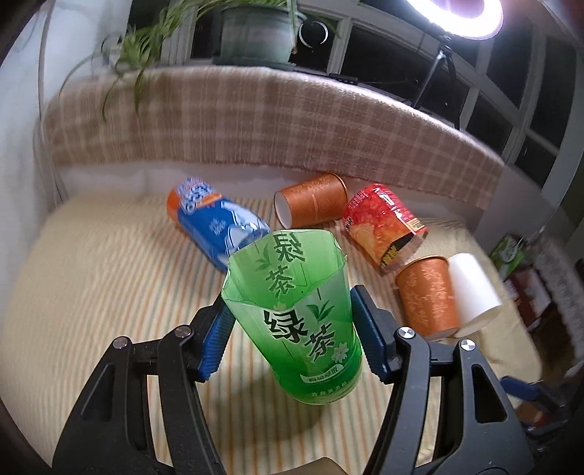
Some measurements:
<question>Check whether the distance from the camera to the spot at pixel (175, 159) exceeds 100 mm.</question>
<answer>Yes</answer>
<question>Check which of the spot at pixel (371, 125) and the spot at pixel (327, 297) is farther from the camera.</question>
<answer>The spot at pixel (371, 125)</answer>
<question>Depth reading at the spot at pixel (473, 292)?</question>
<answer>193 mm</answer>
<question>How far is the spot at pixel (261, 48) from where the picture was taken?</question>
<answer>266 mm</answer>
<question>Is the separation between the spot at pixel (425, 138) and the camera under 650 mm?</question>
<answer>Yes</answer>
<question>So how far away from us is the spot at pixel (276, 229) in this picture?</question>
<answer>303 mm</answer>
